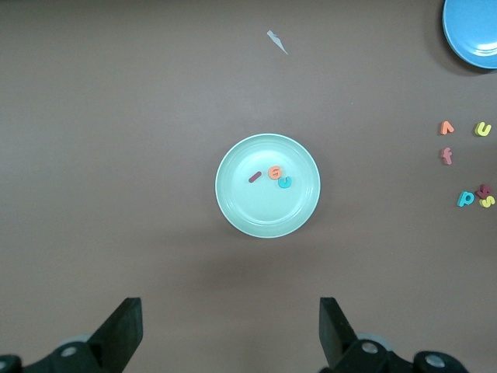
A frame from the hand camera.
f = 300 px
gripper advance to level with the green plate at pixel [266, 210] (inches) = 16.7
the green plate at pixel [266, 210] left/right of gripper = right
